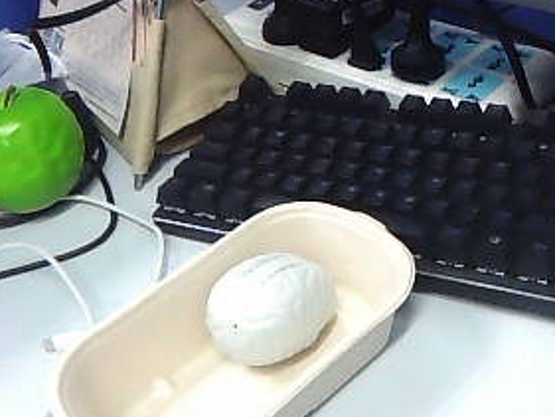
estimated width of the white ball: 2.7 inches
